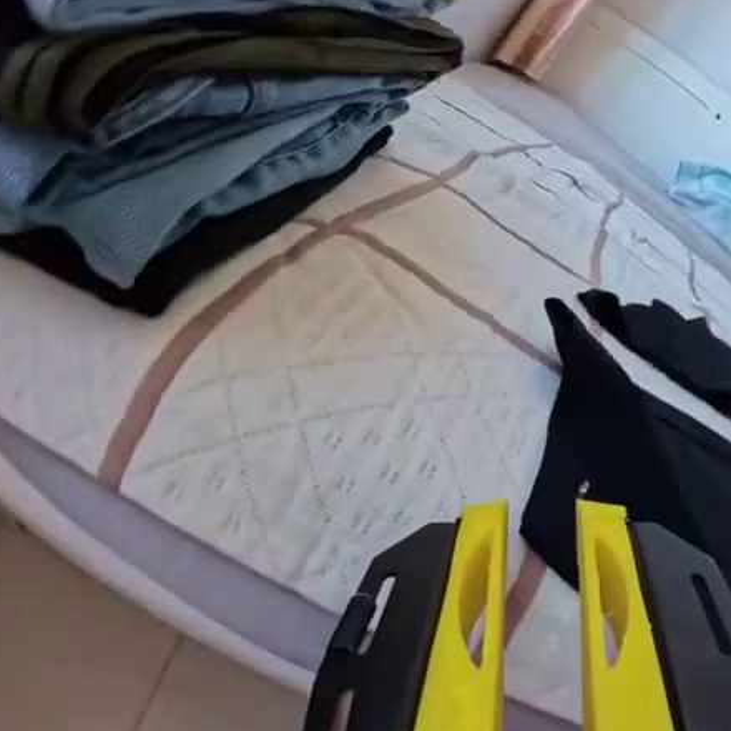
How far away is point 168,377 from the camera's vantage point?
0.20 meters

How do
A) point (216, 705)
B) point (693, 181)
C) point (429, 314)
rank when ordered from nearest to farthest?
point (429, 314) → point (216, 705) → point (693, 181)

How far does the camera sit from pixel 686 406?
0.31m

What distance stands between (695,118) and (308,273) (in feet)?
7.20

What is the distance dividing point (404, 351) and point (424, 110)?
0.53 m

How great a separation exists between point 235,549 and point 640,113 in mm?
2262

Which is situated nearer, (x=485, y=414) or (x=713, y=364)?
(x=485, y=414)

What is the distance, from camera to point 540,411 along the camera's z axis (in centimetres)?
23.2

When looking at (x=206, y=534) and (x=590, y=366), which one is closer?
(x=206, y=534)

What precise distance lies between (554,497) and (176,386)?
176 mm

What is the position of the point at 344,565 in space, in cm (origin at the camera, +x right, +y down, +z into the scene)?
(-1.1, 7.9, 18.1)

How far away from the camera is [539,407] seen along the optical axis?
23.4cm

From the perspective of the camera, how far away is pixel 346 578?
0.18m

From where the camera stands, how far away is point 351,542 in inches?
7.19

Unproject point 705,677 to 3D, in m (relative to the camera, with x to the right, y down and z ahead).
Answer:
(0.053, 0.048, 0.049)

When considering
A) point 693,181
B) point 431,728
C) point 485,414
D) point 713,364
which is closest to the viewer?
point 431,728

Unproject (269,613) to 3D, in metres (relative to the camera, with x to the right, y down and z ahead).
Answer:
(-0.048, 0.105, 0.191)

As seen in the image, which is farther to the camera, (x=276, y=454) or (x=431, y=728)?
(x=276, y=454)

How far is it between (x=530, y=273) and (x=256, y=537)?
28.4 cm

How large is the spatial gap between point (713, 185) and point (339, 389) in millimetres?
2001

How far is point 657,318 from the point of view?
362 mm

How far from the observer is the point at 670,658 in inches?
2.13

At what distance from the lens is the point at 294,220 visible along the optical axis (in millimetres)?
293
